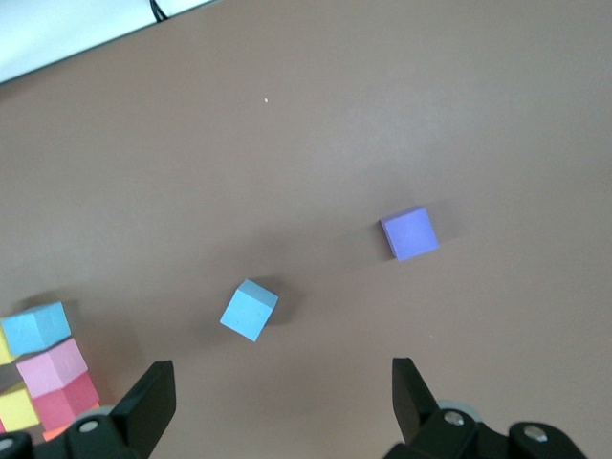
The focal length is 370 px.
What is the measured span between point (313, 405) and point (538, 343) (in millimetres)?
378

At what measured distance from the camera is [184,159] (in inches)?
23.08

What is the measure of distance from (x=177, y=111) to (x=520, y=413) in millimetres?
734

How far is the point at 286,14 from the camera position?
548mm

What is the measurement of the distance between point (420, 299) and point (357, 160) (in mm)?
241

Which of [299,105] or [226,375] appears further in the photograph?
[226,375]

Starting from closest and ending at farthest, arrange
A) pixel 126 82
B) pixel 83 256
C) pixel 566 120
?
pixel 566 120 → pixel 126 82 → pixel 83 256

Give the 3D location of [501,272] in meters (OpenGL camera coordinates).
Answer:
(0.300, -0.064, -0.570)

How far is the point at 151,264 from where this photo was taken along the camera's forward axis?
612 millimetres

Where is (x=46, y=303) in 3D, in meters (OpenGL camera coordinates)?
(-0.456, -0.126, -0.637)

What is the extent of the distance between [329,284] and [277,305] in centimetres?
9.2

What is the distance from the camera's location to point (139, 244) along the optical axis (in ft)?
2.00

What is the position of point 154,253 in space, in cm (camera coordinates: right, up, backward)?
(-25.4, -3.8, -60.9)

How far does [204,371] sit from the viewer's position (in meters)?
0.63

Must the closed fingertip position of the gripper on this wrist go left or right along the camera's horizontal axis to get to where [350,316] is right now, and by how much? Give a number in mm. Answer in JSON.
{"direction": "right", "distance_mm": 79}

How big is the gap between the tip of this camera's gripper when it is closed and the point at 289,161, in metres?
0.44

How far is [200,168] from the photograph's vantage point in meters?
0.59

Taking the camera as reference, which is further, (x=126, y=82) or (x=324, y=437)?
(x=324, y=437)

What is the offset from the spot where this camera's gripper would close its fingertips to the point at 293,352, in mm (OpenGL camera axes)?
(-14, -141, -449)

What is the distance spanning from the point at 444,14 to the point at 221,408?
71.9 cm

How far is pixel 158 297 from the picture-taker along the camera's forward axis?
61.9cm

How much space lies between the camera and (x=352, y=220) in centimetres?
57.8

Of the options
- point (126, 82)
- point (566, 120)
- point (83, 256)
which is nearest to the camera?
point (566, 120)

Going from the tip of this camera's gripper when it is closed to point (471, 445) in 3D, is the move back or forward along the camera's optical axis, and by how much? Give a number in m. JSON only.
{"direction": "back", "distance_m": 0.069}

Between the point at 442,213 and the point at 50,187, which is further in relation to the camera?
the point at 50,187

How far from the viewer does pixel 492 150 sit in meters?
0.55

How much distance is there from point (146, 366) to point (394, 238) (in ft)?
1.56
